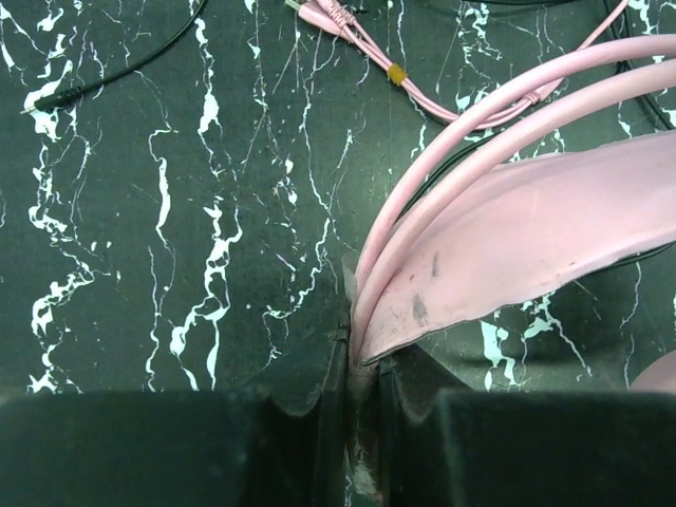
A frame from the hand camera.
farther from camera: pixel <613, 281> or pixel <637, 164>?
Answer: pixel <613, 281>
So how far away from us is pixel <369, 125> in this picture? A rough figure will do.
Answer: 31 centimeters
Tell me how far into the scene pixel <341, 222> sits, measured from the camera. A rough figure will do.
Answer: 31 centimeters
